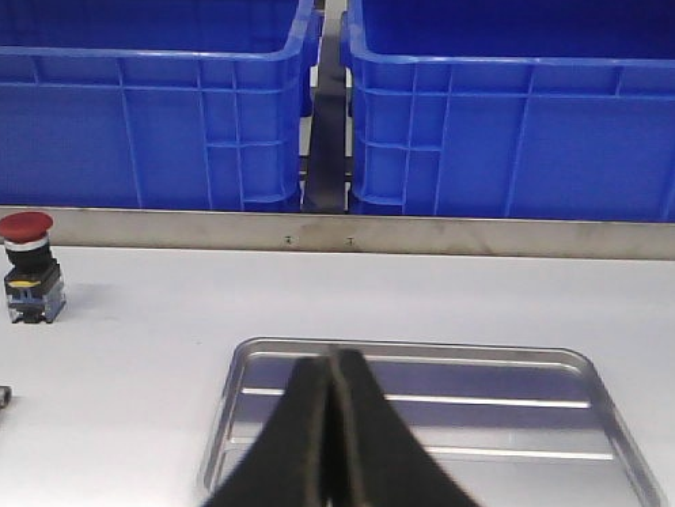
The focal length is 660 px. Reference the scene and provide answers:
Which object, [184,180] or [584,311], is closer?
[584,311]

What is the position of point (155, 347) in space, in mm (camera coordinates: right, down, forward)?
(-126, 65, 465)

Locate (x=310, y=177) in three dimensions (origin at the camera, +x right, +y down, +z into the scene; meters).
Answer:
(-0.026, -0.073, 0.637)

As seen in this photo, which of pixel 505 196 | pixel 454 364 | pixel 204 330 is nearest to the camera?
pixel 454 364

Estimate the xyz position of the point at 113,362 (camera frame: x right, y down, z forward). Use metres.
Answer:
(-0.150, 0.072, 0.448)

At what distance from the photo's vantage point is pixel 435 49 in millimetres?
761

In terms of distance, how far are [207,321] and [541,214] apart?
0.970ft

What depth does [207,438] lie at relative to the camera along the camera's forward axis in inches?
15.13

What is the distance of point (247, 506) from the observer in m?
0.073

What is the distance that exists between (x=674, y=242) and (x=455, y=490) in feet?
1.875

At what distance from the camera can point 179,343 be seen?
0.469 metres

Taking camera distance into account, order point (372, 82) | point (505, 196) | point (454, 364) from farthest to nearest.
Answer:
point (505, 196) → point (372, 82) → point (454, 364)

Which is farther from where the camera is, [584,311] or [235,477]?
[584,311]

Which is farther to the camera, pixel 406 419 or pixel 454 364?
pixel 454 364

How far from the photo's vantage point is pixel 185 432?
38.9cm

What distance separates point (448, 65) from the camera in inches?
19.58

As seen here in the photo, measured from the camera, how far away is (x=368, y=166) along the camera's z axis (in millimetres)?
562

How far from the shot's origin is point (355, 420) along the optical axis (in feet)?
0.296

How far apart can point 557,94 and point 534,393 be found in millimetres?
230

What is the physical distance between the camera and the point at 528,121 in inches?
20.65

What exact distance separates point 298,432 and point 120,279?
1.616 ft

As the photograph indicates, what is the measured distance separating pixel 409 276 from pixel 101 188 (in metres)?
0.282
